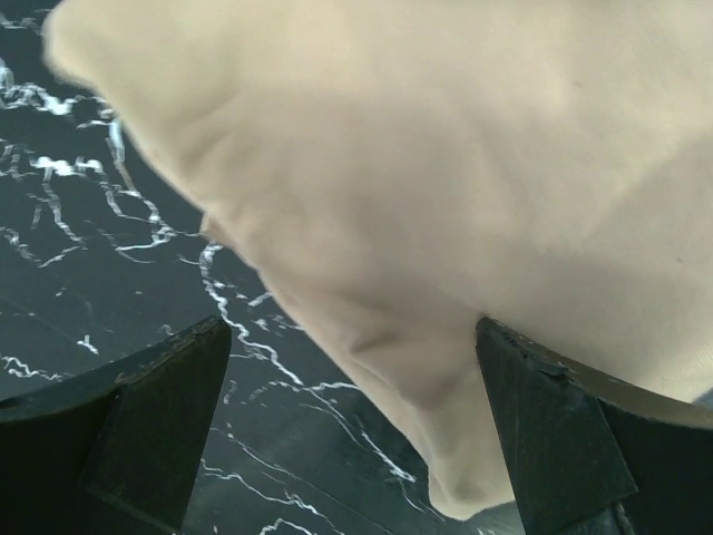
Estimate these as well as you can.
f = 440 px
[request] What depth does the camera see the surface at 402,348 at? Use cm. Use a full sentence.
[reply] The camera's distance to the surface at 402,348 comes out to 15.0 centimeters.
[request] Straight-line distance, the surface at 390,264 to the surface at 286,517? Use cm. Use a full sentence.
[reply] A straight line from the surface at 390,264 to the surface at 286,517 would be 14.1 centimeters long.
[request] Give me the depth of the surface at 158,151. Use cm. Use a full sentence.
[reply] The depth of the surface at 158,151 is 15.5 centimeters.
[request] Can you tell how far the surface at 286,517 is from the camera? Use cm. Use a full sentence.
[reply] The camera's distance to the surface at 286,517 comes out to 20.4 centimeters.
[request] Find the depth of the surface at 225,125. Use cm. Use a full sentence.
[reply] As far as I can tell, the surface at 225,125 is 14.6 centimeters from the camera.
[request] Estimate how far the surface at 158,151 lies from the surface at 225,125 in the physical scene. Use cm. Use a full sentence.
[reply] As the crow flies, the surface at 225,125 to the surface at 158,151 is 2.9 centimeters.
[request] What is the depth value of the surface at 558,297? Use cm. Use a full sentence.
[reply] The picture puts the surface at 558,297 at a depth of 12.8 centimeters.
